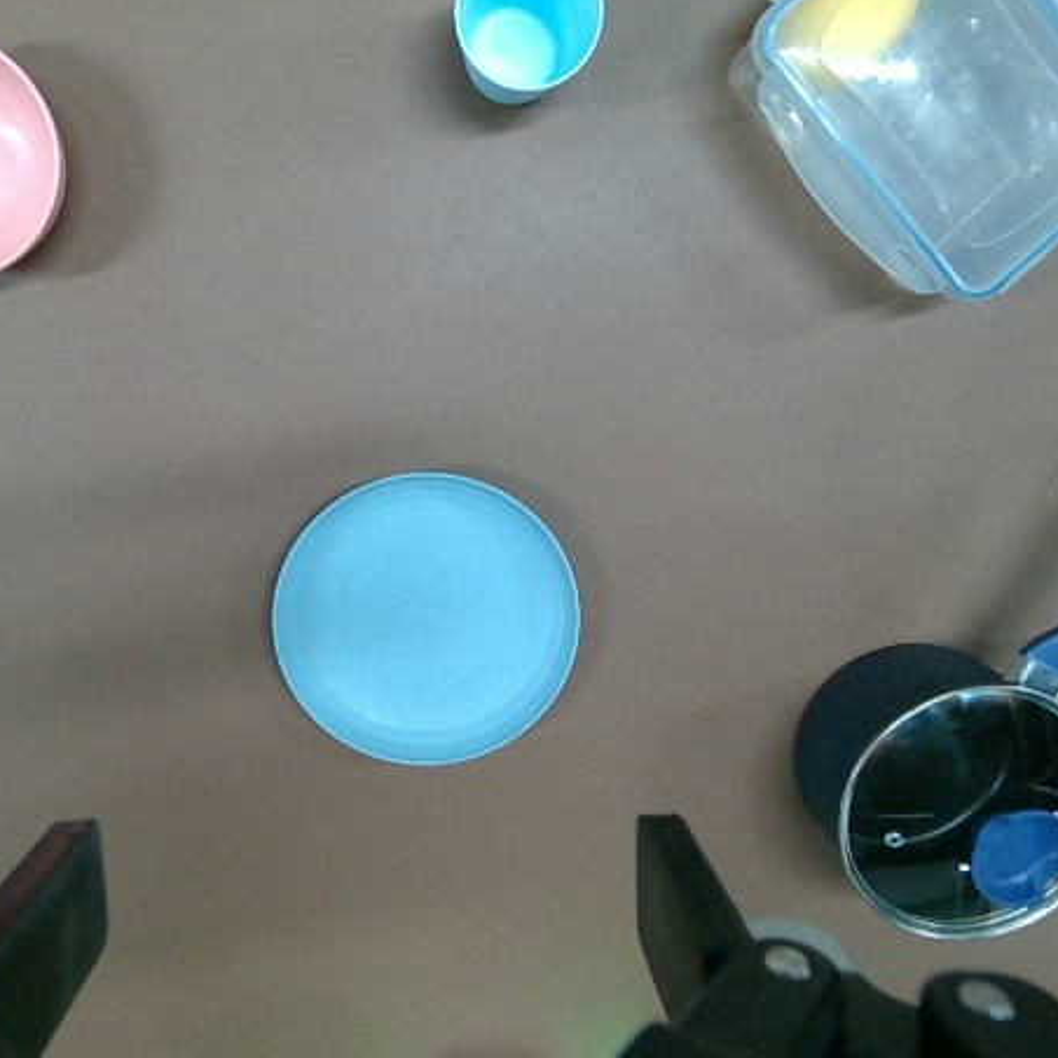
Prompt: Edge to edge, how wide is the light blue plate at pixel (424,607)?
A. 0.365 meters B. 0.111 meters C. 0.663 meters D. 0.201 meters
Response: D

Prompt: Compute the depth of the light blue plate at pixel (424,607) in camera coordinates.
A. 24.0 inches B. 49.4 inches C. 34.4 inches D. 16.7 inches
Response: A

